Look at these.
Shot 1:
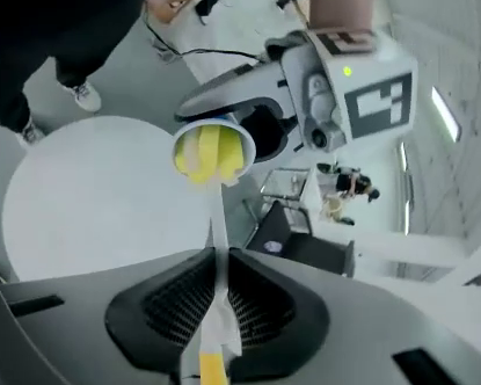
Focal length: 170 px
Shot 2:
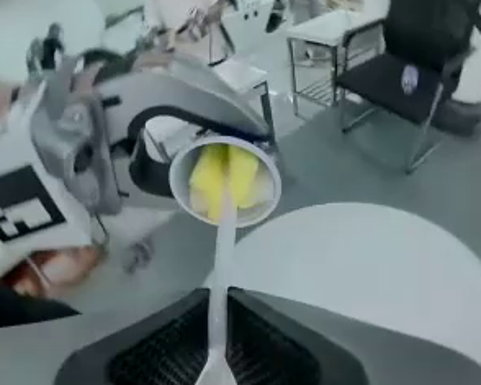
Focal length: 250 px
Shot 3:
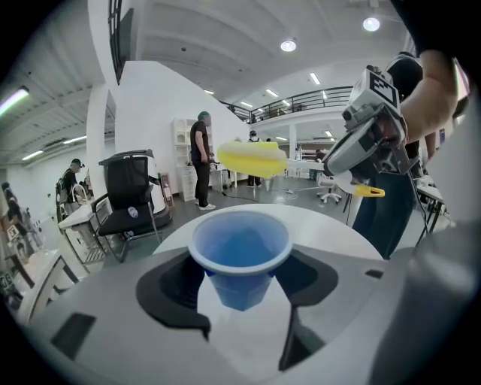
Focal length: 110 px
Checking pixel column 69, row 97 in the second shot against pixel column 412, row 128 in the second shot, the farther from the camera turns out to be pixel column 412, row 128 in the second shot.
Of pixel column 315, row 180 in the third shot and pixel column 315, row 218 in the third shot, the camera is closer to pixel column 315, row 218 in the third shot.
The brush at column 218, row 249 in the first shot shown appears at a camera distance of 11.4 centimetres.
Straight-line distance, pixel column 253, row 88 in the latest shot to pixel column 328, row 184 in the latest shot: 630.6 centimetres.
